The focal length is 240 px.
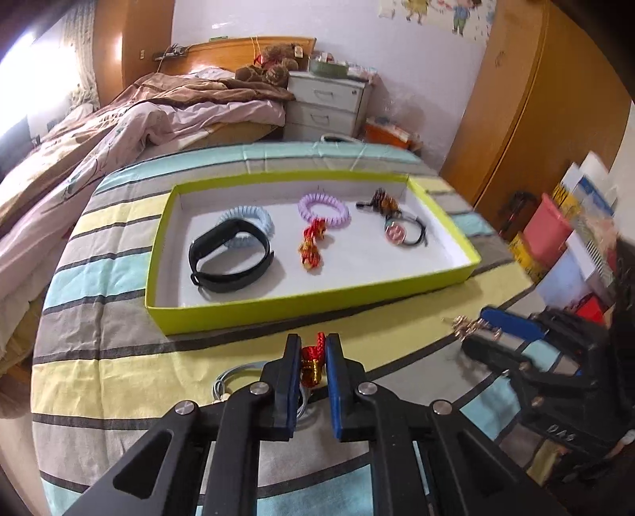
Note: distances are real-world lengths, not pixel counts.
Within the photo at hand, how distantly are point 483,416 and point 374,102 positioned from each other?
1659mm

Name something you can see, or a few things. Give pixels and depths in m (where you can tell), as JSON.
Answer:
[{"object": "yellow-green tray", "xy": [310, 306], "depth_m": 0.161}, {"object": "blue coil tie", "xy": [258, 216]}, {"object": "purple coil tie", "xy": [324, 206]}, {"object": "pink-disc hair tie", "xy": [401, 232]}, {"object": "black wristband", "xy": [230, 256], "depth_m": 0.196}, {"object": "red bracelet", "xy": [312, 248]}]

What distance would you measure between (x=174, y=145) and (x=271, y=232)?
700mm

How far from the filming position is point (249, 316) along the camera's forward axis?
0.495ft

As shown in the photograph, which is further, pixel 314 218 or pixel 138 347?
pixel 314 218

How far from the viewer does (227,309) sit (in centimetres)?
13.6

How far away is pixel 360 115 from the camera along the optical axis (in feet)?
3.632

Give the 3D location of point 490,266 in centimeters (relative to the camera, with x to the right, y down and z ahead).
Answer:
(22.0, -1.4, 24.8)

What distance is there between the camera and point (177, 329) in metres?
0.141

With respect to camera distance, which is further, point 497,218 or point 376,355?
point 497,218

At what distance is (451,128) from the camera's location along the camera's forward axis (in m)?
1.211

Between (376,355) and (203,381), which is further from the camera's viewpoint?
(376,355)

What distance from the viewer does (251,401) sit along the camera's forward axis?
7.2 cm

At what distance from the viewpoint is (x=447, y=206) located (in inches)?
12.56

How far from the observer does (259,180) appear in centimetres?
23.6

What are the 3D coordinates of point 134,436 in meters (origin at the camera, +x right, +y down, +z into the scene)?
(-0.113, 0.099, 0.096)

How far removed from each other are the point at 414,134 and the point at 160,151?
1485mm

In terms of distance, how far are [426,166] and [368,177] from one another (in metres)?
0.232
